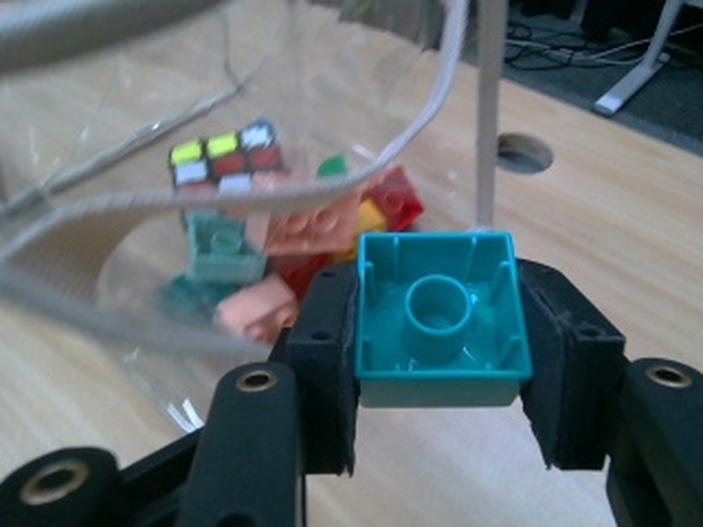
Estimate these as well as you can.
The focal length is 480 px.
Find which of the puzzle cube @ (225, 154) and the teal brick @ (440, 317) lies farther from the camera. Of the two, the puzzle cube @ (225, 154) and the teal brick @ (440, 317), the farther is the puzzle cube.
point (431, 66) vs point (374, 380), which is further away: Depth comparison of point (431, 66) and point (374, 380): the farther is point (431, 66).
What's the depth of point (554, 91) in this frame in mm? The image puts point (554, 91) at a depth of 1547 mm.
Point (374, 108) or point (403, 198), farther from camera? Checking point (374, 108) against point (403, 198), the farther from the camera turns out to be point (374, 108).
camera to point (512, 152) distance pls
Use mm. Point (512, 152) has a depth from the camera of 347 mm.
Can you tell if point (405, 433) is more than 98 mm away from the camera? Yes.
